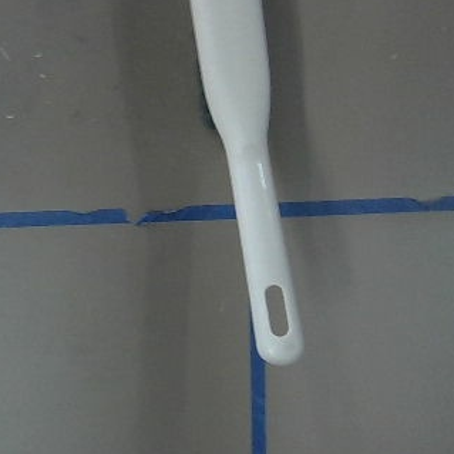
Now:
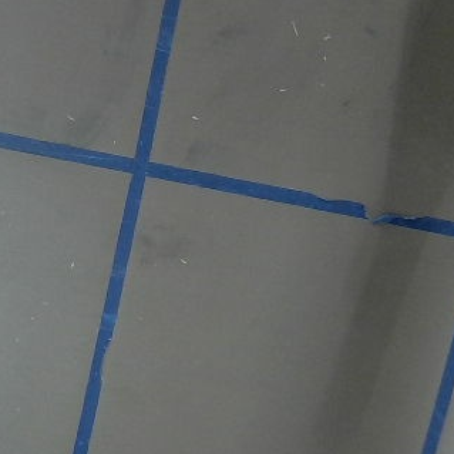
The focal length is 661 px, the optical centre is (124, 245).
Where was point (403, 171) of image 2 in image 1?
[152, 167]
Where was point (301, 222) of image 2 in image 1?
[65, 241]
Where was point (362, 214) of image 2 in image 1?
[123, 218]
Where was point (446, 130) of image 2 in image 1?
[182, 116]
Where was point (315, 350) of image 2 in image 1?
[115, 362]
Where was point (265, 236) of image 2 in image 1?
[34, 263]
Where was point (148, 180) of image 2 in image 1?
out of view
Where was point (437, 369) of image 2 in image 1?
[241, 352]
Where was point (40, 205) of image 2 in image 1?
out of view
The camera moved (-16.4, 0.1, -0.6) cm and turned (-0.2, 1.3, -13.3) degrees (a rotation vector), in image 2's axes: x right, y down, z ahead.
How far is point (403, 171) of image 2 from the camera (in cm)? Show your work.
Same point in image 1: (152, 167)
Lens distortion: small
Without the rotation = (152, 167) rotated by (0.2, -1.3, 13.3) degrees = (155, 172)
Parallax in x = 155 - 403 = -248 px
Pixels from centre = 155 - 124 = 31 px
Depth = (focal length * move right - pixels from centre * move ahead) / parallax = (661 * (-16.4) - 31 * (-0.6)) / (-248) = (-10840.4 - (-18.6)) / (-248) = -10821.8 / (-248) = 43.6 cm
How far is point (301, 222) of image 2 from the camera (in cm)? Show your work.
Same point in image 1: (65, 241)
Lens distortion: small
Without the rotation = (65, 241) rotated by (0.2, -1.3, 13.3) degrees = (53, 223)
Parallax in x = 53 - 301 = -248 px
Pixels from centre = 53 - 124 = -71 px
Depth = (focal length * move right - pixels from centre * move ahead) / parallax = (661 * (-16.4) - (-71) * (-0.6)) / (-248) = (-10840.4 - 42.6) / (-248) = -10883 / (-248) = 43.9 cm
